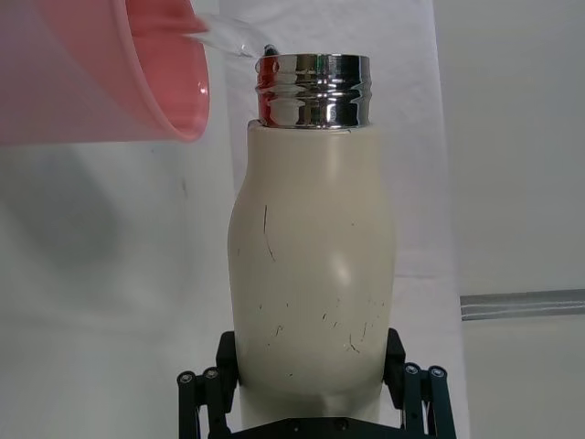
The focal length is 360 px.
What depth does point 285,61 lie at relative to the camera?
0.11 meters

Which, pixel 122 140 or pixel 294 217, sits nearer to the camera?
pixel 294 217

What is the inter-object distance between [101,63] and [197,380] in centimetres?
12.2

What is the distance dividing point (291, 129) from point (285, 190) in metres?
0.02

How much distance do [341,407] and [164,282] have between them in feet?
0.60

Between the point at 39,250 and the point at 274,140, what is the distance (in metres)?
0.13

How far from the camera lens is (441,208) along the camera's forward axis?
1.715 ft

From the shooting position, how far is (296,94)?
0.12 metres

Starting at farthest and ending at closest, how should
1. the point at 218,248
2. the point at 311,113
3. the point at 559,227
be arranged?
the point at 559,227 > the point at 218,248 > the point at 311,113

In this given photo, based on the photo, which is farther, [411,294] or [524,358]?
[524,358]

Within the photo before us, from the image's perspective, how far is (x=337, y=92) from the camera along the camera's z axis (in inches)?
4.53

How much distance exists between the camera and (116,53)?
0.10 metres

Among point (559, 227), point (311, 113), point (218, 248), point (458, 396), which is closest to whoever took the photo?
point (311, 113)

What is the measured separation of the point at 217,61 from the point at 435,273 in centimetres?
42.1

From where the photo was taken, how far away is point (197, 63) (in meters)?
0.16

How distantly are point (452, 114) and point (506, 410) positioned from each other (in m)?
0.63

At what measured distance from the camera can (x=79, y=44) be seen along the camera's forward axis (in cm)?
10.5

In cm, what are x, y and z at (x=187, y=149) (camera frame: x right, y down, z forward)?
(-10.5, -7.3, 34.7)

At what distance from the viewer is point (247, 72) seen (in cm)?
55.2

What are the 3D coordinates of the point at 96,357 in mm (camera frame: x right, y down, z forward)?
(-110, 73, 197)

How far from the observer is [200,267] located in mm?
352

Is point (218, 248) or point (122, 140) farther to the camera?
point (218, 248)

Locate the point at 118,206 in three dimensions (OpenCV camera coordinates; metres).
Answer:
(-0.114, -0.012, 0.228)
